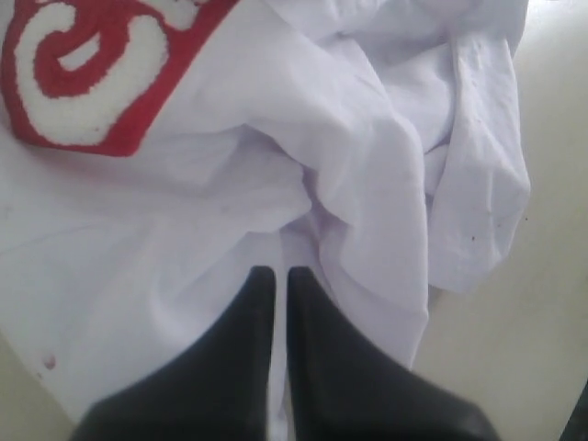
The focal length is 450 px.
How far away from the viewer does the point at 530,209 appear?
0.35m

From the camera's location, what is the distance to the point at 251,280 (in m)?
0.10

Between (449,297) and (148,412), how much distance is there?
0.27 m

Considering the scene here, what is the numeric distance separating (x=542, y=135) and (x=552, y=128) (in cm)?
1.7

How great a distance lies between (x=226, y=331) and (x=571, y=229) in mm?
368

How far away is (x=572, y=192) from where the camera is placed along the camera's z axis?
376 mm

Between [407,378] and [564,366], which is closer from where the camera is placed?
[407,378]

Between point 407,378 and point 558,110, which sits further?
point 558,110

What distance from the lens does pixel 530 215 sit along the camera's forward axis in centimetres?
34.6

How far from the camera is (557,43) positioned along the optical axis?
0.41 meters

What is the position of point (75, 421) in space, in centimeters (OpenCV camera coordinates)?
(-9.1, 9.3, 19.2)

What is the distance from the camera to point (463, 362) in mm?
289

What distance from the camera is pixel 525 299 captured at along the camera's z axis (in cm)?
32.5

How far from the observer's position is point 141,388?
0.198 ft

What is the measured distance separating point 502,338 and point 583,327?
0.291 ft

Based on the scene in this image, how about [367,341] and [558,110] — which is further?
[558,110]

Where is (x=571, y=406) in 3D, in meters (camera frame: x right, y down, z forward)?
(0.198, 0.147, 0.323)
